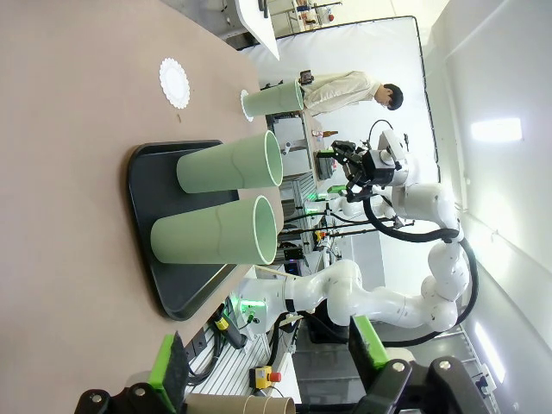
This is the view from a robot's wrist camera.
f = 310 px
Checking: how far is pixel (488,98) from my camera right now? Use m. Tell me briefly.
In camera coordinates, pixel (488,98) has a depth of 2.75 m.
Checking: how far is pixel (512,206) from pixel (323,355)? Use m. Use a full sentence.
Pixel (323,355) lies at a distance from pixel (512,206) of about 2.85 m.
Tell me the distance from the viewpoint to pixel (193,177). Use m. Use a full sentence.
In this image, the depth of pixel (193,177) is roughly 0.46 m.
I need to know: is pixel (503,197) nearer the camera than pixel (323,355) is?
yes
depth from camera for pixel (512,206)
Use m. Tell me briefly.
The photo places pixel (512,206) at a depth of 2.57 m.
